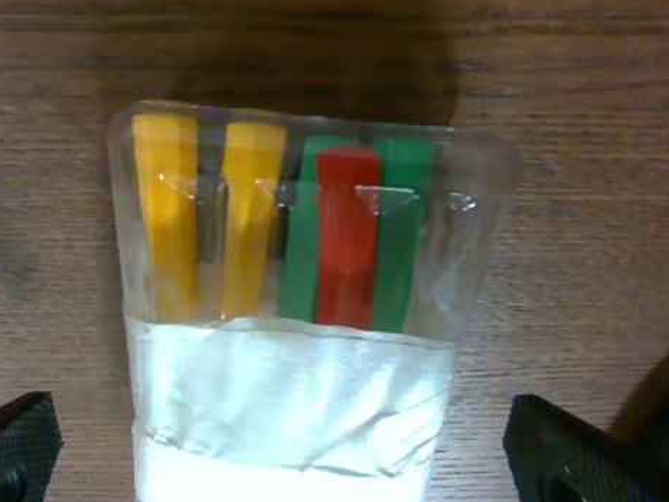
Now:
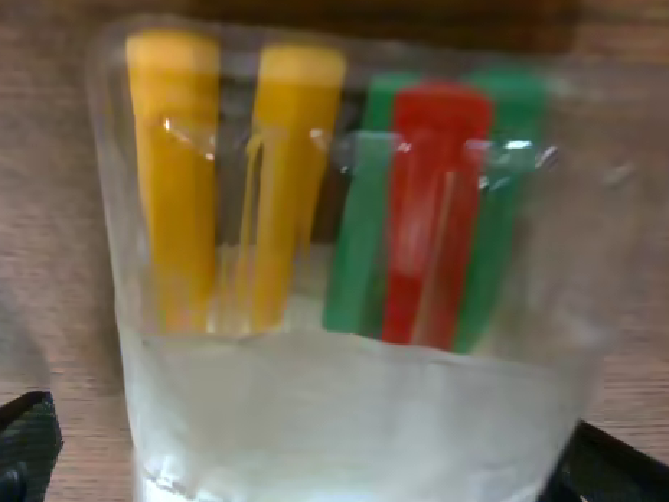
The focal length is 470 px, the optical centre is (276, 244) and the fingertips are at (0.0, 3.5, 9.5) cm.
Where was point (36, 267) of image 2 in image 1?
[58, 280]
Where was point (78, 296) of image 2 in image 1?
[91, 303]
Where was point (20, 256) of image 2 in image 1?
[45, 271]
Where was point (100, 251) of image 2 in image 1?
[110, 266]
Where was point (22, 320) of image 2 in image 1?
[45, 324]
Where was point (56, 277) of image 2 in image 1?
[74, 288]
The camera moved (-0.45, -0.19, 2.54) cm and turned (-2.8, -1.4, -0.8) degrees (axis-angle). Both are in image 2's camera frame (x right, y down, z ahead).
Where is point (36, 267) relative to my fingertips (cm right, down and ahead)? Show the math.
Same point in image 1: (58, 280)
Lens distortion: small
Corrected for the turn = (58, 280) rotated by (2.8, 1.4, 0.8) degrees = (72, 254)
Shift in x = 72 - 36 = 36 px
Pixels from centre = 72 - 276 = -204 px
Depth = (focal length * move right - pixels from centre * move ahead) / shift = (470 * (-0.45) - (-204) * 2.54) / 36 = (-211.5 - (-518.16)) / 36 = 306.66 / 36 = 8.5 cm
Right of the camera = (x - centre x) * depth / focal length = (36 - 276) * 8.5 / 470 = -4.3 cm
Down from the camera = (y - centre y) * depth / focal length = (267 - 244) * 8.5 / 470 = 0.4 cm
From the fingertips = (right, down, depth) - fingertips = (-4.3, 0.4, 8.5) - (0.0, 3.5, 9.5) = (-4.3, -3.1, -1.0) cm
Between the fingers? no
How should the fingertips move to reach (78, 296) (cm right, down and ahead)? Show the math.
Same point in image 1: (91, 303)
Lens distortion: small
Corrected for the turn = (91, 303) rotated by (2.8, 1.4, 0.8) degrees = (104, 277)
Shift in x = 104 - 78 = 26 px
Pixels from centre = 104 - 276 = -172 px
Depth = (focal length * move right - pixels from centre * move ahead) / shift = (470 * (-0.45) - (-172) * 2.54) / 26 = (-211.5 - (-436.88)) / 26 = 225.38 / 26 = 8.7 cm
Right of the camera = (x - centre x) * depth / focal length = (78 - 276) * 8.7 / 470 = -3.7 cm
Down from the camera = (y - centre y) * depth / focal length = (296 - 244) * 8.7 / 470 = 1.0 cm
From the fingertips = (right, down, depth) - fingertips = (-3.7, 1.0, 8.7) - (0.0, 3.5, 9.5) = (-3.7, -2.5, -0.8) cm
Between the fingers? no
